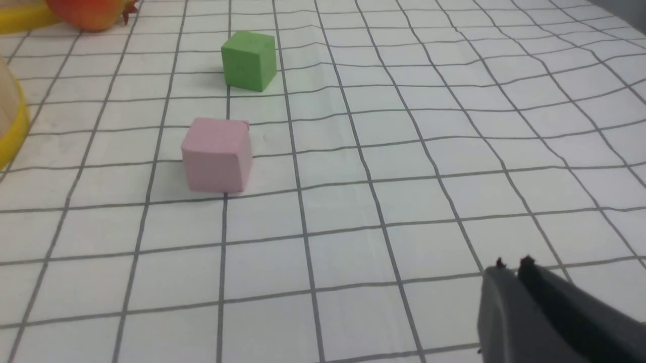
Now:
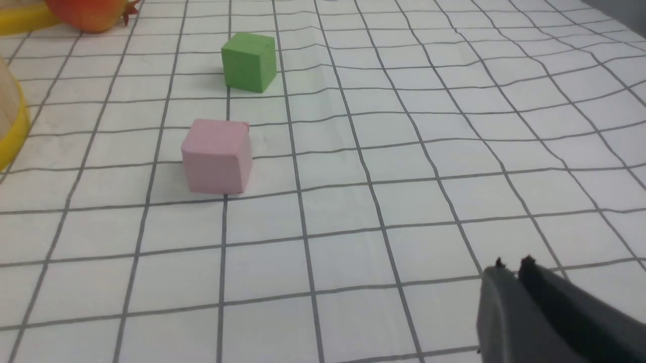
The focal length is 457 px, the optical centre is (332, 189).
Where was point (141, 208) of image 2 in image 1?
[141, 207]
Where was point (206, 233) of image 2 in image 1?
[206, 231]
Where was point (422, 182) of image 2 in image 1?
[423, 180]
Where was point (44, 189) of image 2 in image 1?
[44, 188]
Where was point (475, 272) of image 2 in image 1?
[476, 270]
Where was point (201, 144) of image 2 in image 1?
[201, 143]
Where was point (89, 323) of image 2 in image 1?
[89, 322]
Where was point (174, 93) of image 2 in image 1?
[174, 91]
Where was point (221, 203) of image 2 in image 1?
[221, 202]
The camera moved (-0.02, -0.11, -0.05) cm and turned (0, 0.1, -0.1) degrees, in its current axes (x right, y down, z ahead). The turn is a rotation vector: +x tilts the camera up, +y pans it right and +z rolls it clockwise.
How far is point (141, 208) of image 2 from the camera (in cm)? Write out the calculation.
Same point in image 1: (141, 207)
Lens distortion: small
Without the rotation = (141, 207) rotated by (0, -0.1, 0.1) degrees = (140, 207)
Parallax in x = 140 − 141 = -1 px, too small to triangulate
Depth by eye ≈ 28.6 cm
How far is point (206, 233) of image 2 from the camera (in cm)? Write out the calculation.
Same point in image 1: (206, 231)
Lens distortion: small
Without the rotation = (206, 231) rotated by (0, -0.1, 0.1) degrees = (205, 231)
Parallax in y = 231 − 233 = -2 px, too small to triangulate
Depth by eye ≈ 27.4 cm
